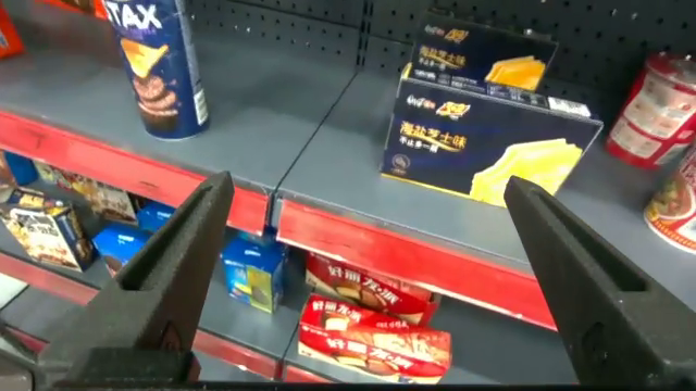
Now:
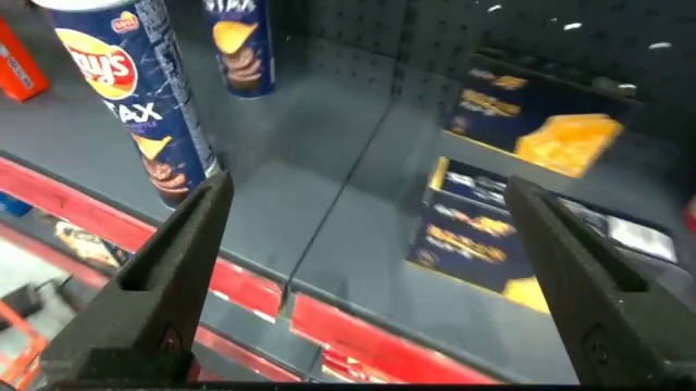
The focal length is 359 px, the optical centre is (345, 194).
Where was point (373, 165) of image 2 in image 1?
[345, 111]
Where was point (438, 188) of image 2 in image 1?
[406, 77]
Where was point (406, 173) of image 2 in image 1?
[374, 117]
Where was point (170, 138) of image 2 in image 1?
[167, 48]
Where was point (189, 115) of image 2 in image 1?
[186, 28]
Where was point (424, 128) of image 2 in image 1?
[388, 88]
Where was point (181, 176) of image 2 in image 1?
[172, 95]
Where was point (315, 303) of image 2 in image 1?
[301, 207]
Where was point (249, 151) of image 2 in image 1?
[230, 100]
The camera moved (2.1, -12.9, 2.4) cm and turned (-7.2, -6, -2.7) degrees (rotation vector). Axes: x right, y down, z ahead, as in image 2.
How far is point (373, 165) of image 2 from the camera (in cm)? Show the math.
In image 1: (345, 111)
Lens distortion: small
Without the rotation = (345, 111) rotated by (7.2, 6, 2.7) degrees = (389, 62)
Disparity in y = 62 - 165 = -103 px
Pixels from centre = 62 - 194 = -132 px
Depth = (focal length * move down - pixels from centre * move ahead) / disparity = (359 * (-12.9) - (-132) * 2.4) / (-103) = (-4631.1 - (-316.8)) / (-103) = -4314.3 / (-103) = 41.9 cm
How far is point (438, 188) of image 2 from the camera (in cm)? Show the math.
In image 1: (406, 77)
Lens distortion: small
Without the rotation = (406, 77) rotated by (7.2, 6, 2.7) degrees = (457, 25)
Disparity in y = 25 - 188 = -163 px
Pixels from centre = 25 - 194 = -169 px
Depth = (focal length * move down - pixels from centre * move ahead) / disparity = (359 * (-12.9) - (-169) * 2.4) / (-163) = (-4631.1 - (-405.6)) / (-163) = -4225.5 / (-163) = 25.9 cm
